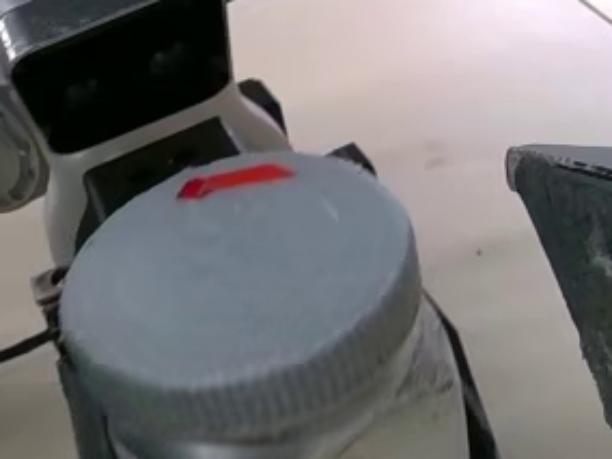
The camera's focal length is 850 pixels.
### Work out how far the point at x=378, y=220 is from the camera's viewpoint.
It's about 4.3 inches away.

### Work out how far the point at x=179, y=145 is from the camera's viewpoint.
It's about 6.9 inches away.

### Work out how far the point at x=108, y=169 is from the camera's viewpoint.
It's about 6.9 inches away.

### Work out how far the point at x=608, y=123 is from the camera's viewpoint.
It's about 15.5 inches away.

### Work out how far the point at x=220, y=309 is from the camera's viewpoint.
It's about 3.9 inches away.

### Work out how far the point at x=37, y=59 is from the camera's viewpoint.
It's about 5.5 inches away.

